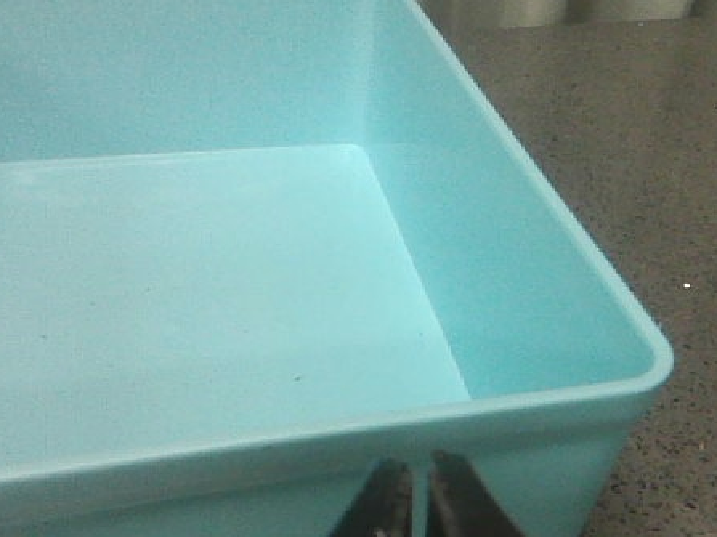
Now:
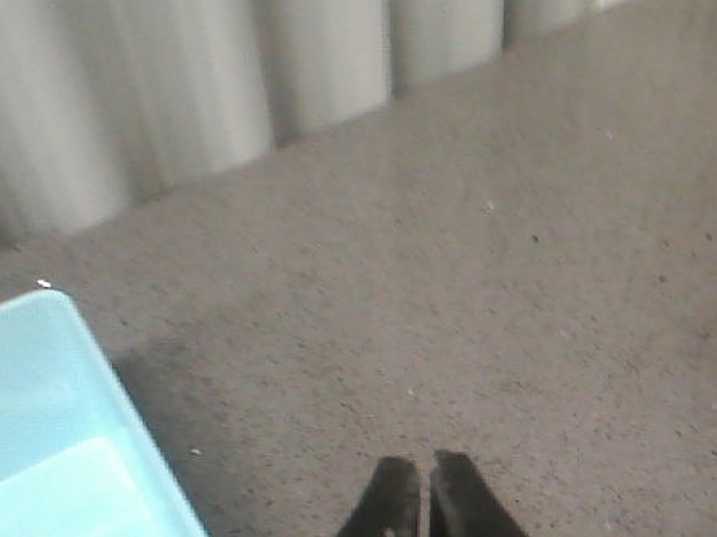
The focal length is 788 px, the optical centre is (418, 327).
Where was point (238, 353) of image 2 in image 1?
hidden
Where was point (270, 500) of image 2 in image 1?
hidden
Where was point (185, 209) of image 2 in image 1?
[471, 40]
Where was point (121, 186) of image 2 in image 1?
hidden
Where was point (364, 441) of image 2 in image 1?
[601, 211]
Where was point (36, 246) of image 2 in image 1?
hidden
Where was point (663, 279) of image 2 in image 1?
out of view
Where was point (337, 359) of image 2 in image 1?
[588, 155]
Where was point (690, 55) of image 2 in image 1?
out of view
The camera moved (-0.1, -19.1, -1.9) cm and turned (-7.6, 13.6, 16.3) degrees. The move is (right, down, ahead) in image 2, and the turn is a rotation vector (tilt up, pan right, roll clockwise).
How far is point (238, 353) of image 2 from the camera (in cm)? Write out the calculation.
Match in image 1: hidden, so can't triangulate
Estimated depth ~ 47.6 cm
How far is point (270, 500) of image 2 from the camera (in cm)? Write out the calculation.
Match in image 1: hidden, so can't triangulate
Estimated depth ~ 40.7 cm
